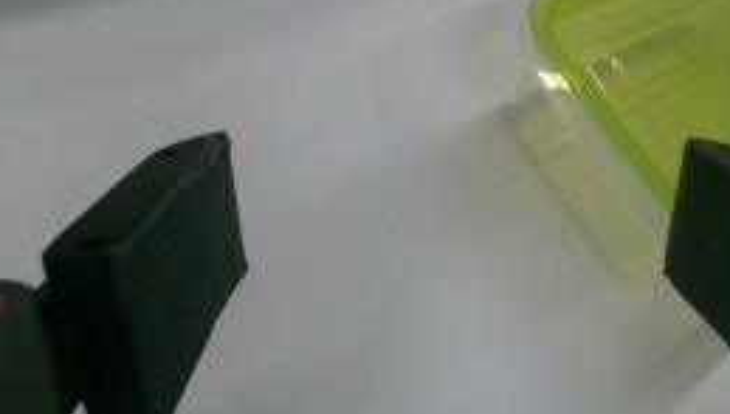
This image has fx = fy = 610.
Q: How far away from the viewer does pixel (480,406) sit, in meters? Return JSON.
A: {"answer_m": 0.171}
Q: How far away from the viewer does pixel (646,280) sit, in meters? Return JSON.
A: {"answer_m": 0.201}
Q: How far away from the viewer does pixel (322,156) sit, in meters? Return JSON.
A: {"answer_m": 0.195}
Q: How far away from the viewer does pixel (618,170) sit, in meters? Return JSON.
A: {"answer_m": 0.171}
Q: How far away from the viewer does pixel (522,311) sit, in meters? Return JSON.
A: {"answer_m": 0.187}
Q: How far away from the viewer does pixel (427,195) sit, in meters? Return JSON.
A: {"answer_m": 0.197}
